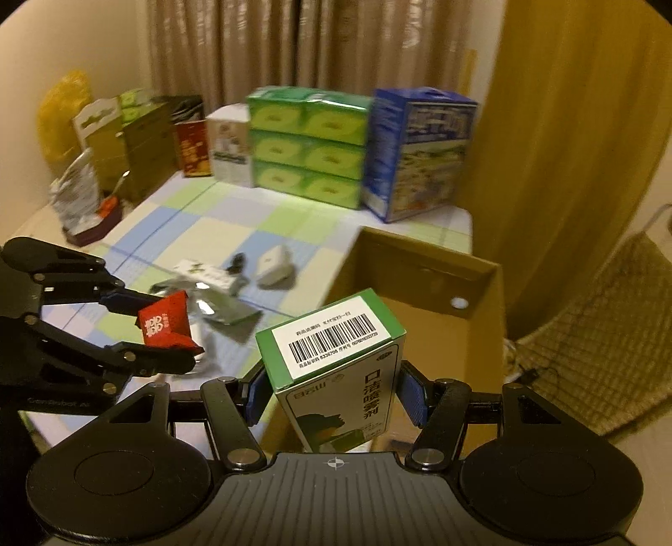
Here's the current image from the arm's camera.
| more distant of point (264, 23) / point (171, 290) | Point (264, 23) |
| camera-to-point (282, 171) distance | 68 centimetres |
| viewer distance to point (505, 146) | 58 centimetres |
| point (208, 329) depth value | 46 centimetres |
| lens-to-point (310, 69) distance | 123 centimetres |
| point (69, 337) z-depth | 12 centimetres |
